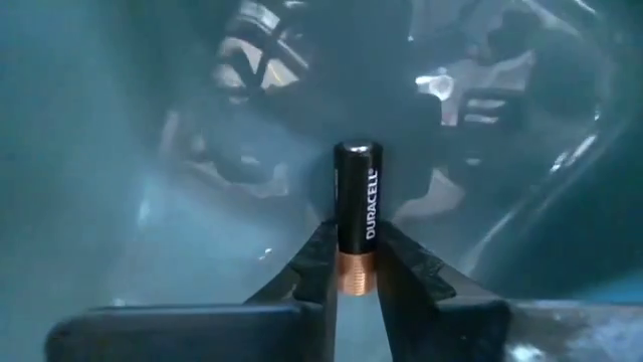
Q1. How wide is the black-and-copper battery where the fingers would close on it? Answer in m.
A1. 0.013 m

